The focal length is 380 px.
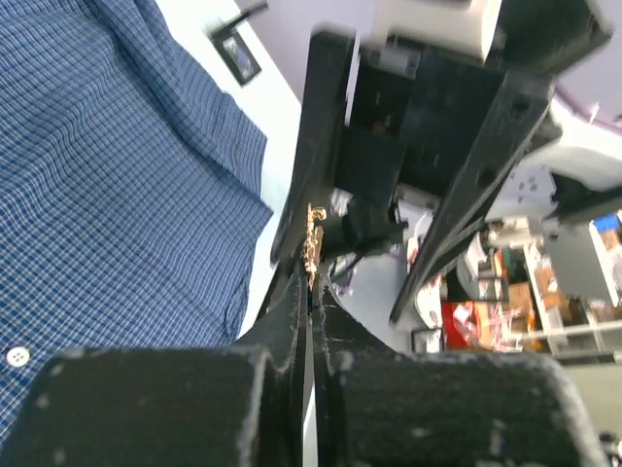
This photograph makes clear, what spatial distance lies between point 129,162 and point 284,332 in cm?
33.0

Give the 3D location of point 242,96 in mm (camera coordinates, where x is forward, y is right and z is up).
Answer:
(552, -105, 203)

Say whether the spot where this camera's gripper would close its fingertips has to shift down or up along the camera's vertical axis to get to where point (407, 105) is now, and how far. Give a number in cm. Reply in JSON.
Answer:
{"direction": "up", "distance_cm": 8.7}

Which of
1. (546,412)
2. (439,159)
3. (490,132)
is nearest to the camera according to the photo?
(546,412)

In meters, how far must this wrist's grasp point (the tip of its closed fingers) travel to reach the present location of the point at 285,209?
0.066

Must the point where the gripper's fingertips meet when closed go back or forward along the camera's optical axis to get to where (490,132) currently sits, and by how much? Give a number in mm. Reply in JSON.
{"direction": "forward", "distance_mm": 24}

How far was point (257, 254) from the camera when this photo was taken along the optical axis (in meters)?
0.481

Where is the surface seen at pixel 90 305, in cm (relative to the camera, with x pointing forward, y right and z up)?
(29.6, -17.6, -5.4)

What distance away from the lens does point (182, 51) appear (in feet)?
1.511

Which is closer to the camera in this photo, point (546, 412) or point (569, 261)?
point (546, 412)

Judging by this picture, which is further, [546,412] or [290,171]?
[290,171]

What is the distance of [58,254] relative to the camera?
11.32 inches

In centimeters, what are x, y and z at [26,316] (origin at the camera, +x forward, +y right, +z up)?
(25.9, -19.9, -5.5)

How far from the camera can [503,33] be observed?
21.7cm

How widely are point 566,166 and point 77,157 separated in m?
0.479

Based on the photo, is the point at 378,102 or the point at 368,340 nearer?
the point at 368,340

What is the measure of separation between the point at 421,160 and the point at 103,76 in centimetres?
31.4

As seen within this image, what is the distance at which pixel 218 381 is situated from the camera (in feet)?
0.108

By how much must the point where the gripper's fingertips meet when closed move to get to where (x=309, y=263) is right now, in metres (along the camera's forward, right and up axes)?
(0.001, 0.000, 0.007)

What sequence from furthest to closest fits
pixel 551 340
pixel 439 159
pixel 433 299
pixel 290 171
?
1. pixel 551 340
2. pixel 433 299
3. pixel 290 171
4. pixel 439 159

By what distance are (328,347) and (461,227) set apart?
5.13 inches

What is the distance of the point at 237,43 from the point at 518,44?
1.498ft

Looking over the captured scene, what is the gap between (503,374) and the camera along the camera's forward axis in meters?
0.033

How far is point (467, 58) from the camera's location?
175mm

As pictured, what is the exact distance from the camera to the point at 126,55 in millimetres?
380

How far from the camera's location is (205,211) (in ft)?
1.375

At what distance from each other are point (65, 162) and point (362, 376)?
1.153 feet
